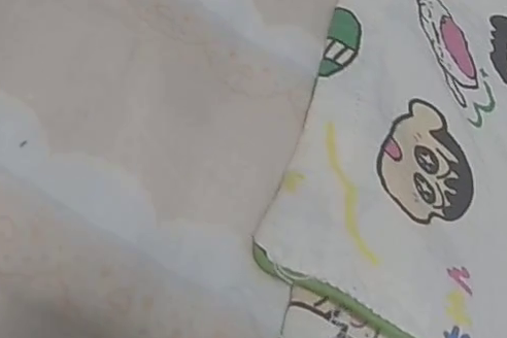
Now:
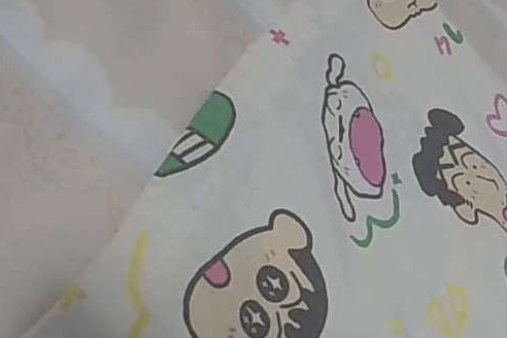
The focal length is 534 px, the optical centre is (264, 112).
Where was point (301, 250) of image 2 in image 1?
[439, 130]
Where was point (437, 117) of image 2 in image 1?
[498, 22]
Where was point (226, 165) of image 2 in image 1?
[368, 64]
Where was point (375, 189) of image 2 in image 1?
[472, 81]
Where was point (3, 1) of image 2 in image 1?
out of view
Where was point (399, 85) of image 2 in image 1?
out of view
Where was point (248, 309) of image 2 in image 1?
[418, 180]
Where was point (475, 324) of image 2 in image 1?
out of view
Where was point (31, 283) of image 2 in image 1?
[252, 177]
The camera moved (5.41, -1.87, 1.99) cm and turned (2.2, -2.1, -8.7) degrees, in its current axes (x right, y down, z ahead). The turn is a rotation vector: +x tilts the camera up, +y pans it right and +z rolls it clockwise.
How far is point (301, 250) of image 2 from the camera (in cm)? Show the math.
Match in image 1: (439, 130)
Lens distortion: small
Without the rotation = (439, 130) rotated by (-2.2, 2.1, 8.7) degrees = (455, 179)
Parallax in x = 455 - 301 = 154 px
Pixels from centre = 455 - 264 = 191 px
Depth = (focal length * move right - pixels from centre * move ahead) / parallax = (534 * 5.41 - 191 * 1.99) / 154 = (2888.94 - 380.09) / 154 = 2508.85 / 154 = 16.3 cm
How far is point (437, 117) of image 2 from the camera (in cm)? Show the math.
Match in image 1: (498, 22)
Lens distortion: too large to triangulate
Estimated depth ≈ 22.3 cm
